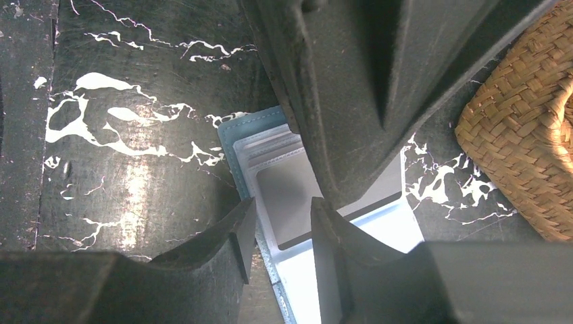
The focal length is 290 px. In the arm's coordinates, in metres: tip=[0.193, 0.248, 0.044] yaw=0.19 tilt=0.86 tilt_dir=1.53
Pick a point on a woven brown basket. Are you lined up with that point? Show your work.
Woven brown basket: at (514, 127)
Spot straight below the gripper: (266, 195)
Error right in the image ≈ 0.136 m
Error up in the image ≈ 0.038 m
Image right, in the arm's axes = (cos(yaw), sin(yaw)) = (cos(0.19), sin(0.19)) = (0.982, 0.189)
Image up, in the arm's axes = (-sin(yaw), cos(yaw)) = (-0.189, 0.982)
Move = error right × image right + error up × image up = 0.136 × (0.982, 0.189) + 0.038 × (-0.189, 0.982) = (0.126, 0.063) m
New position = tip + move = (0.193, 0.248) + (0.126, 0.063) = (0.319, 0.311) m
Distance to move = √(0.126² + 0.063²) = 0.141 m
Lined up (within 0.02 m)? 0.141 ≥ 0.02, so no
